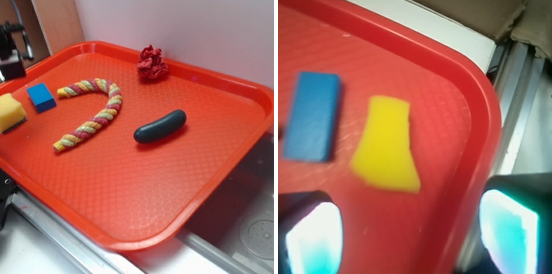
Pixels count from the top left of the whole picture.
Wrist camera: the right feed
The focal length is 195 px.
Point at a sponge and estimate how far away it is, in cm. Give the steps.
Position in the image: (385, 143)
Edges: (384, 189), (392, 97)
Span in pixels = sqrt((392 - 384)^2 + (189 - 97)^2) = 92 px
Real span ≈ 5.8 cm
Distance from the camera = focal length * real span / span in pixels = 195 * 5.8 / 92 = 12.3 cm
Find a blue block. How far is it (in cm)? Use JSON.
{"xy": [311, 117], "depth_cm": 12.8}
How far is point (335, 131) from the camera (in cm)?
14.1
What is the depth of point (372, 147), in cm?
11.9
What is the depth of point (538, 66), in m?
0.163
